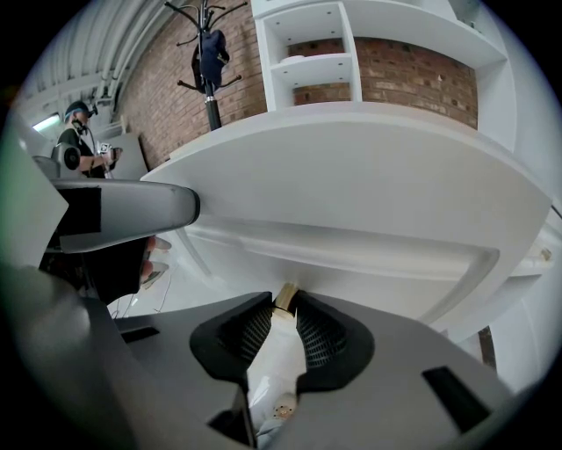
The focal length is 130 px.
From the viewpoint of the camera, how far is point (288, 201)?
0.200 ft

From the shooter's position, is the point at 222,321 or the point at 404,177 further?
the point at 222,321

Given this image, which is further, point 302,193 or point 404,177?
point 302,193

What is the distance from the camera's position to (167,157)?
43.78 inches

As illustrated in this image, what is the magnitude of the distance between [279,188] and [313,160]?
0.78 inches

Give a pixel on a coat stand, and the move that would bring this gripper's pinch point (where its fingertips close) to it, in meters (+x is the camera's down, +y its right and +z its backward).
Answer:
(212,112), offset (-0.516, -0.281, -0.300)

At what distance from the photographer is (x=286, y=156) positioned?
5.0 centimetres

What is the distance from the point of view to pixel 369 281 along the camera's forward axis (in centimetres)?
6.7

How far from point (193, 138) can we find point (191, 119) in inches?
6.08

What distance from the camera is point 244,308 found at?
0.234 feet

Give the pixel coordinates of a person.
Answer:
(80, 141)

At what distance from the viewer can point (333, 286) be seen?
0.267ft

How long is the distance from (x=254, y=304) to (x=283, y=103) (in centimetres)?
60.7

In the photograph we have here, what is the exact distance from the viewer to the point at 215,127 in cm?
44.2

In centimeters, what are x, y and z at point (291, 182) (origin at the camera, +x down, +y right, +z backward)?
(-1.9, 0.4, -5.5)

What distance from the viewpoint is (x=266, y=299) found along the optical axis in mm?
88

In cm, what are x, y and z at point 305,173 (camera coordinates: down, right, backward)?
(-2.1, 0.9, -5.1)
